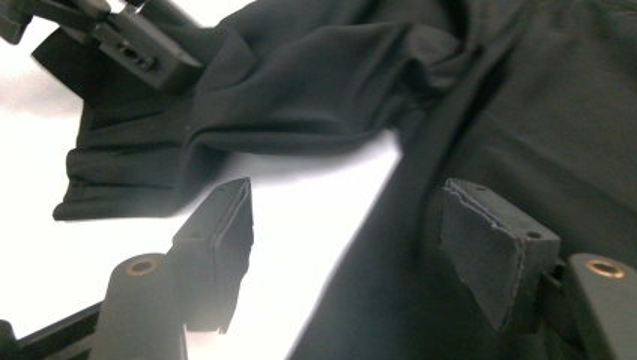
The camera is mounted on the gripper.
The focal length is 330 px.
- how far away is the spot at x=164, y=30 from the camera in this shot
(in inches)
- It's about 6.6 inches away.
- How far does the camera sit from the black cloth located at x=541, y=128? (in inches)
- Around 6.6 inches.
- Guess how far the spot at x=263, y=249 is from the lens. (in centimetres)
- The depth is 13.9 centimetres.
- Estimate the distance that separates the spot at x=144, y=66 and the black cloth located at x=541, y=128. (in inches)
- ~7.7 inches
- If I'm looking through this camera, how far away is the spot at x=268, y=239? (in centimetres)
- Maybe 14.1 centimetres.
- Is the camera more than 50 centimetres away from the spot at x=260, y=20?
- no
